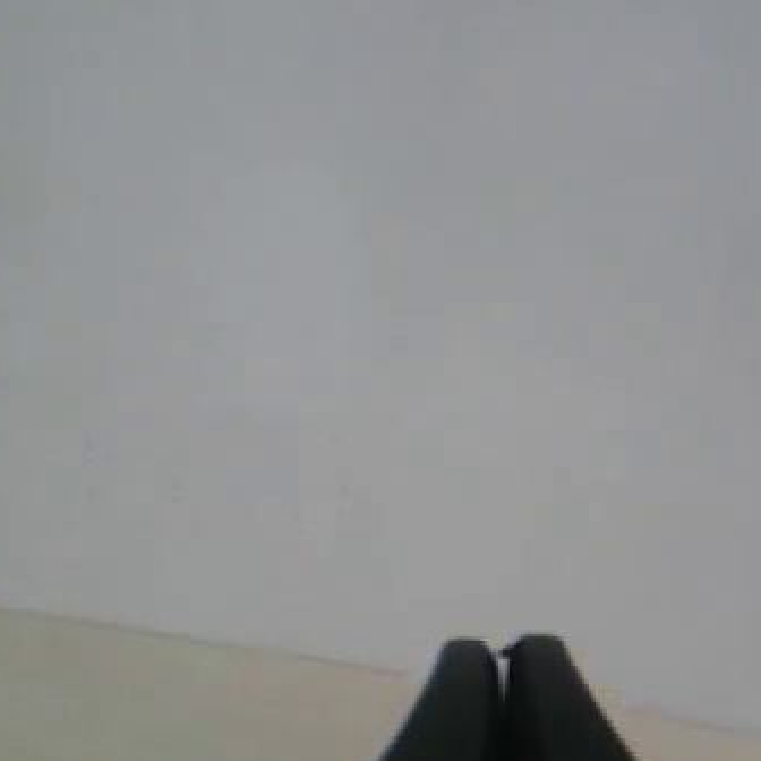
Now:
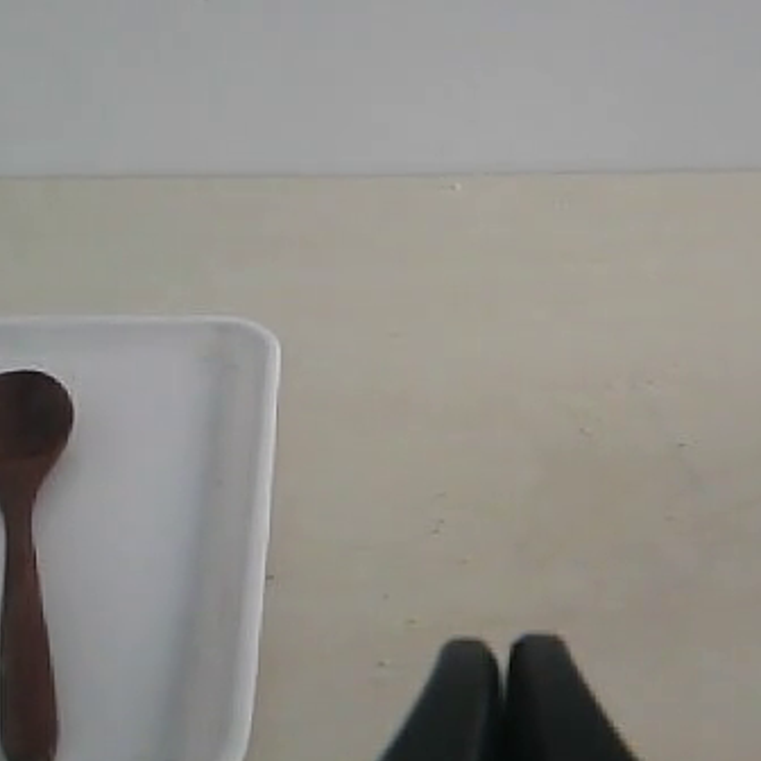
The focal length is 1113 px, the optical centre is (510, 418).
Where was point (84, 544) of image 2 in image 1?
out of view
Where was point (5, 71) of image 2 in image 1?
[118, 551]
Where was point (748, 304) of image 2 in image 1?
out of view
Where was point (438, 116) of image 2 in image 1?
hidden
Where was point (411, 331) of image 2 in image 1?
out of view
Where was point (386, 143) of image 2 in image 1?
[417, 657]
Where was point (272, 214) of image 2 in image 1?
[305, 709]
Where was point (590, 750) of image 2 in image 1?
on the gripper
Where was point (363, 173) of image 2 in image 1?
[392, 677]
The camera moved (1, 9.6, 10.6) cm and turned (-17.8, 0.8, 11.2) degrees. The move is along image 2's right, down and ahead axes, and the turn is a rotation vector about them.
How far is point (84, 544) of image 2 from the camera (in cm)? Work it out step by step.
In image 1: out of view, so can't triangulate
Estimated depth ≈ 39.2 cm
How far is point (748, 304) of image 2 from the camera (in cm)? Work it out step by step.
In image 1: out of view, so can't triangulate
Estimated depth ≈ 56.8 cm
